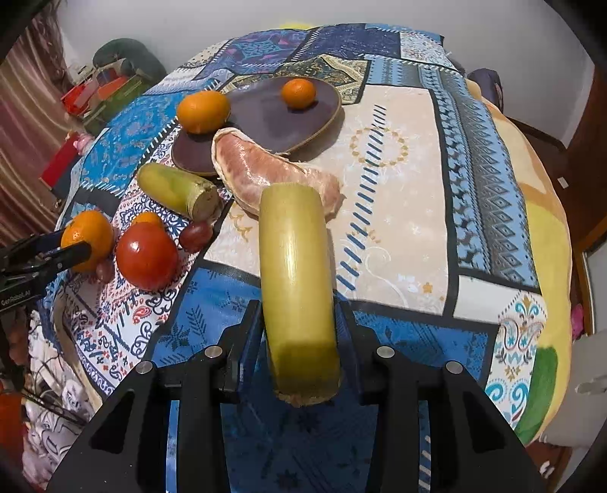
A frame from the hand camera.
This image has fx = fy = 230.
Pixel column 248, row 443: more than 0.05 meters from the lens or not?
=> Yes
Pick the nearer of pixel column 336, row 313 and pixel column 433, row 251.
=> Pixel column 336, row 313
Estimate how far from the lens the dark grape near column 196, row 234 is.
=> 0.158 meters
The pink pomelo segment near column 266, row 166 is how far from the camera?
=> 0.153 meters
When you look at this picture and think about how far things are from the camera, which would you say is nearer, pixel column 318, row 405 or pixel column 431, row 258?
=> Pixel column 318, row 405
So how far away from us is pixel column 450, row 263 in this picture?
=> 0.126 meters
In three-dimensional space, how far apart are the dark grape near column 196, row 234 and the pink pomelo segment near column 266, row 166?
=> 0.069 meters
